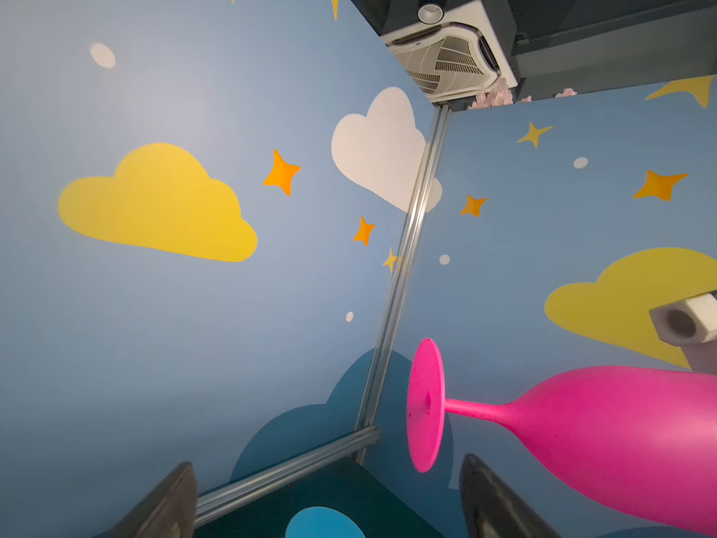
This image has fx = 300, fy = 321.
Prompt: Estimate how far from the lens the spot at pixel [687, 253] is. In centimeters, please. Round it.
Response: 56 centimeters

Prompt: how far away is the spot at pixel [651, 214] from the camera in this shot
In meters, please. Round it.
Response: 0.59 meters

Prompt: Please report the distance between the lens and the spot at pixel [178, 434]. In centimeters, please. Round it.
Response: 44 centimeters

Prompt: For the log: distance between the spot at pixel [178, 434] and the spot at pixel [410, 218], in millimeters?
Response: 684 millimeters

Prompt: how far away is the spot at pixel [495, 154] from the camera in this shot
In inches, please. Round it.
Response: 30 inches

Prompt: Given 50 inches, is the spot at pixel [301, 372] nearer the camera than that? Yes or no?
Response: Yes

